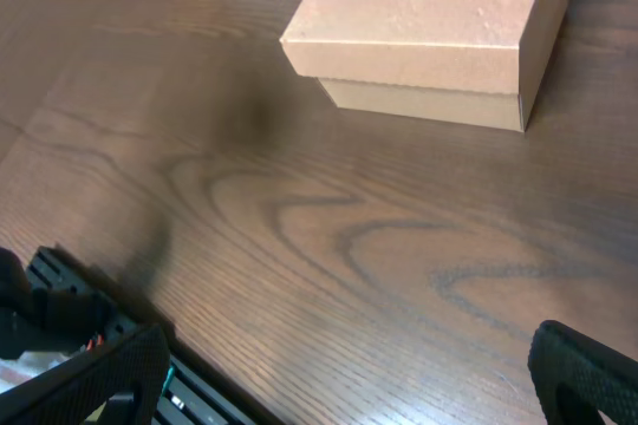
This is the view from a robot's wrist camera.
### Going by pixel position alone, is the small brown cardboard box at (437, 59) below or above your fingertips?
above

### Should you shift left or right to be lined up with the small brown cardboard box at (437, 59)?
right

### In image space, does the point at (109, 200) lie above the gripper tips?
yes

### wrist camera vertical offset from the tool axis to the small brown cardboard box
up 5.7 cm

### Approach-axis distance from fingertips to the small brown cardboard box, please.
21.4 cm

